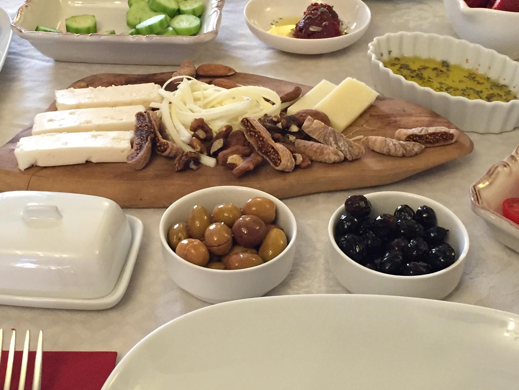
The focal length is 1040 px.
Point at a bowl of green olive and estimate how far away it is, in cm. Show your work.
Pixel: (227, 242)
Opposite edges: (162, 244), (295, 240)
Size in the image = sqrt((295 - 162)^2 + (244 - 240)^2) = 133 px
Actual size: about 8.3 cm
Distance from the camera = focal length * actual size / size in the image = 1040 * 8.3 / 133 = 64.9 cm
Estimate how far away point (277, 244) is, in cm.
64.9
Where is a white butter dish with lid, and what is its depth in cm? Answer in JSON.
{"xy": [46, 251], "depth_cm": 62.7}
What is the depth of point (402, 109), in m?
0.803
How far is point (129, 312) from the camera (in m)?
0.640
